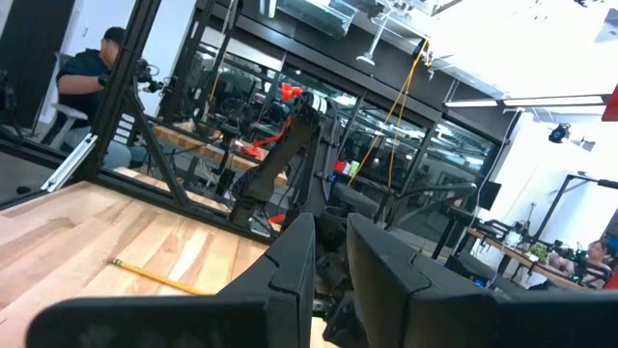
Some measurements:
how far away is the spot at pixel 448,159 from the camera in this shot
No need to be exact. Reply in plain English.
Estimated at 15 feet.

Which of the spot at pixel 114,80 and the spot at pixel 480,194 is at the front, depth-wise? Reply in plain English.
The spot at pixel 114,80, I think.

Is the gap between the camera and the spot at pixel 431,227 smaller than 28 feet? Yes or no?
yes

Guess how far the spot at pixel 515,157 is from the lens. No need to be exact. Reply in plain English.
Estimated at 15 feet.

Taking depth into account, what's the distance between the spot at pixel 506,62 and the spot at pixel 431,227? No need to be exact. Reply in plain English.
Around 8 feet, point to point.

